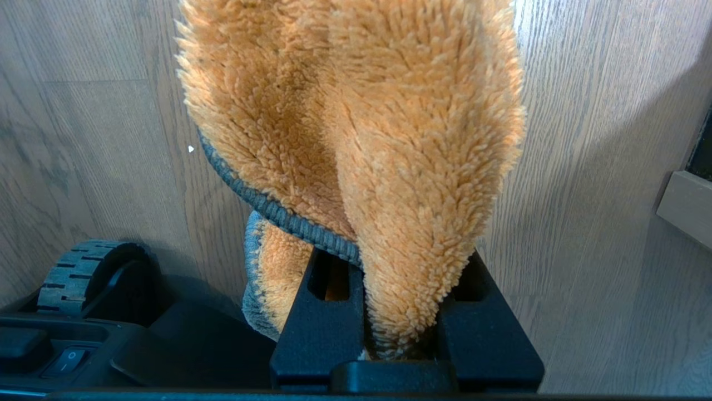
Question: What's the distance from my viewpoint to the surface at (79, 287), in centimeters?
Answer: approx. 38.3 cm

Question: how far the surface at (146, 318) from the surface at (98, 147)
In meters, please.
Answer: approx. 0.237 m

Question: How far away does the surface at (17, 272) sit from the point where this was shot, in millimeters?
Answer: approx. 526 mm

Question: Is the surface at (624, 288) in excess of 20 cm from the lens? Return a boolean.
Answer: true

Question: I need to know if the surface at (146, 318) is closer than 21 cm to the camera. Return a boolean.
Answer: false

